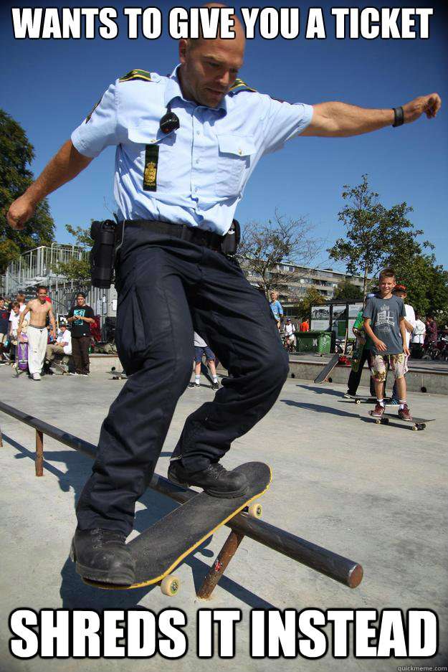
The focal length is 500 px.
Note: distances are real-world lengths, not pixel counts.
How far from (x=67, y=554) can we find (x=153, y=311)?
144 cm

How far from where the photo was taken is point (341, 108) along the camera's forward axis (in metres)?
2.42

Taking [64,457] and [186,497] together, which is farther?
[64,457]

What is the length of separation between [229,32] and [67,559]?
249 cm

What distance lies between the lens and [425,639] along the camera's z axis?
183 centimetres

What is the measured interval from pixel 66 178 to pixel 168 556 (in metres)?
1.72

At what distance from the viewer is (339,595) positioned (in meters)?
2.18

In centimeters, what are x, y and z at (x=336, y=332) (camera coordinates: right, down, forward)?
(544, -17, 2395)

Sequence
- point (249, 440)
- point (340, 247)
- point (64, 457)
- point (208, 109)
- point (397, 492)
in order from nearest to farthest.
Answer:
point (208, 109) < point (397, 492) < point (64, 457) < point (249, 440) < point (340, 247)

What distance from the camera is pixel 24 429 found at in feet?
19.0

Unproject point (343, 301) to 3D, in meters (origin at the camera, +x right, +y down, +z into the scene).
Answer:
(5.72, -1.64, 23.66)

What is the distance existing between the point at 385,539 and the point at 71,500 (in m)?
2.02

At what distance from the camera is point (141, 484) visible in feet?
6.03

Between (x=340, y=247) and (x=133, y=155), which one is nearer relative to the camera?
(x=133, y=155)

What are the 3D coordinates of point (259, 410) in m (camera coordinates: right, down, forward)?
(0.16, 0.33, 2.18)

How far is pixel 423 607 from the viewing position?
2076 millimetres

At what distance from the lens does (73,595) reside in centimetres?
209

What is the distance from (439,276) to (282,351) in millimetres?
51739

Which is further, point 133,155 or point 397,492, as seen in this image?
point 397,492

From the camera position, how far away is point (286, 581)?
7.50 feet

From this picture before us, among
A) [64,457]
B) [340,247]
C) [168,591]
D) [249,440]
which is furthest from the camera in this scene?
[340,247]

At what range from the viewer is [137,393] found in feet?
5.98

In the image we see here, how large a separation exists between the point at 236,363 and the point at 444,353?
71.7 ft
